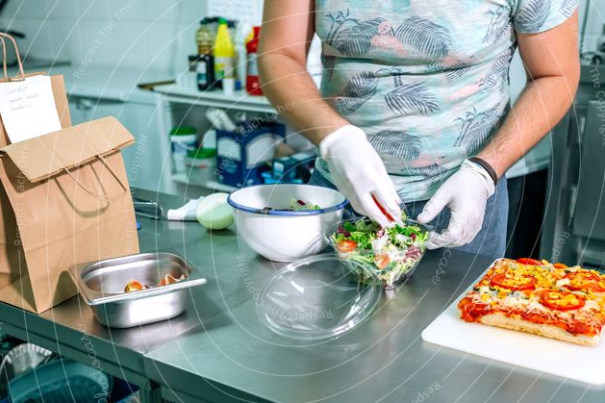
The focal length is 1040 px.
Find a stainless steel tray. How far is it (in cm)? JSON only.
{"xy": [137, 302], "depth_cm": 164.5}
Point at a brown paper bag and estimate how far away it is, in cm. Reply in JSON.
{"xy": [59, 212], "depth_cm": 174.0}
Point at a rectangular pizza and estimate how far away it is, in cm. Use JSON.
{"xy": [542, 299], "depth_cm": 161.2}
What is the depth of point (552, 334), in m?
1.581
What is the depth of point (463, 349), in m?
1.576
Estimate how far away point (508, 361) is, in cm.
153.8
